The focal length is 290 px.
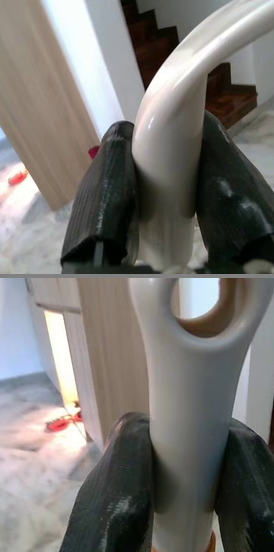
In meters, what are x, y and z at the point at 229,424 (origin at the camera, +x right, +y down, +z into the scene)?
(0.023, 0.002, 0.071)

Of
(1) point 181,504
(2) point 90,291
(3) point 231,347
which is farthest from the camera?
(2) point 90,291

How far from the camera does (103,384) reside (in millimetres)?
1177

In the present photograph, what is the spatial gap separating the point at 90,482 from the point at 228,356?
0.040m

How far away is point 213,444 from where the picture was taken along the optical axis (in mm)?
70

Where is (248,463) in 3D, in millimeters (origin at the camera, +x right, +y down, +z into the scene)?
(26, 11, 65)

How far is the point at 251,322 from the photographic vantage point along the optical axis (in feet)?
0.194

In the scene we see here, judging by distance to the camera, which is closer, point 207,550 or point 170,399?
point 170,399

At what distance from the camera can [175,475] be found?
0.075 metres

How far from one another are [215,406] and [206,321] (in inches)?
0.82

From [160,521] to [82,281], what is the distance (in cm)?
107.5

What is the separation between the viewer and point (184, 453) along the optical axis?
0.070m

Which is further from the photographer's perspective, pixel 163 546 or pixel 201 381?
pixel 163 546

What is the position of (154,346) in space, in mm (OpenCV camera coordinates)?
(4, -15, 62)

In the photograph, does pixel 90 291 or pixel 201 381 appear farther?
pixel 90 291

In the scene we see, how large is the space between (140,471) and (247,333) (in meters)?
0.038

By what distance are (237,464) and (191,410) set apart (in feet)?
0.057

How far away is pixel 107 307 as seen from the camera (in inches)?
42.47

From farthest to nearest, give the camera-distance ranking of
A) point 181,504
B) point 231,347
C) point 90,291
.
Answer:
point 90,291 → point 181,504 → point 231,347

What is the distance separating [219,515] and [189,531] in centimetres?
1.4

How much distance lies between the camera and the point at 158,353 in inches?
2.44

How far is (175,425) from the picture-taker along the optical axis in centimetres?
6.7

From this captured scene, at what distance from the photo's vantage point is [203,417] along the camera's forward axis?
0.214 ft
